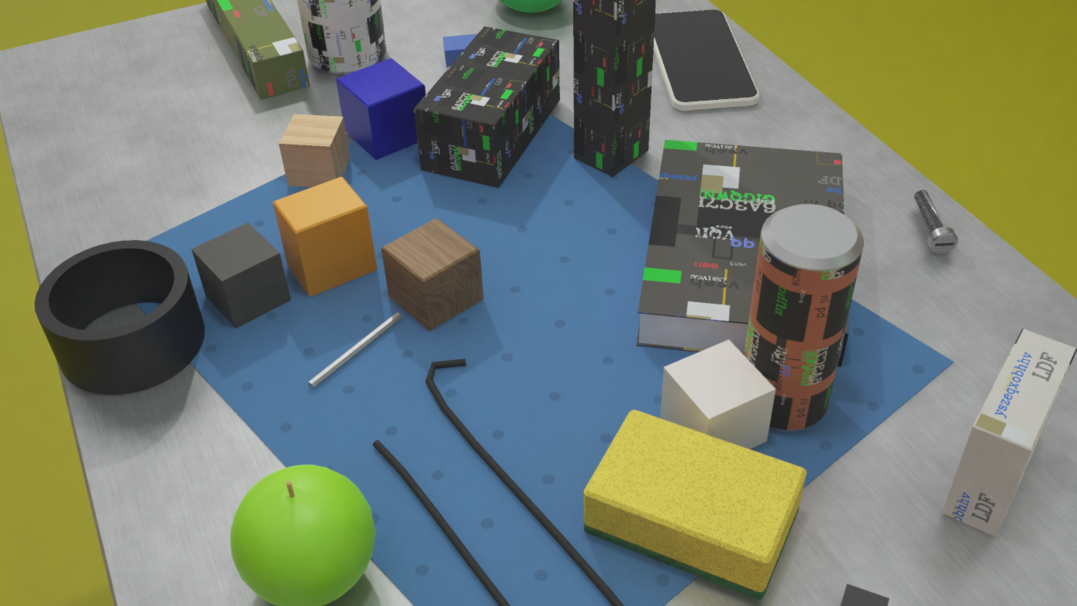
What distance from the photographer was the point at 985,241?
2.609 ft

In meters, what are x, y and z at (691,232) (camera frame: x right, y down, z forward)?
(0.102, -0.047, 0.763)

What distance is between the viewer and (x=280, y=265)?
74.5cm

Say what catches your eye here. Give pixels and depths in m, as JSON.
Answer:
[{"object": "phone", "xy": [701, 61], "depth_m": 0.962}]

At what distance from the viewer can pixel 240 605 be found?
597 millimetres

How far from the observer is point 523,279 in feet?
2.550

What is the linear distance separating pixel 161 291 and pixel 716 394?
14.81 inches

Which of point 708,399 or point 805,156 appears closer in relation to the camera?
point 708,399

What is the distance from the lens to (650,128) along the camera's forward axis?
906 mm

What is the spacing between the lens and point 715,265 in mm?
738

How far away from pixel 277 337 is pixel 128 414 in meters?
0.103

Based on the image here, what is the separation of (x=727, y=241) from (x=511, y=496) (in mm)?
233

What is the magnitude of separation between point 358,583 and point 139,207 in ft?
1.262

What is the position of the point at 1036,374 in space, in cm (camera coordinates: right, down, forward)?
(26.3, 3.8, 60.3)

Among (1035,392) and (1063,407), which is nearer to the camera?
(1035,392)

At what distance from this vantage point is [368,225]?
0.759 metres

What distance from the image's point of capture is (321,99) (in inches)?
37.37

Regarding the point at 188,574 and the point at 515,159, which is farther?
the point at 515,159
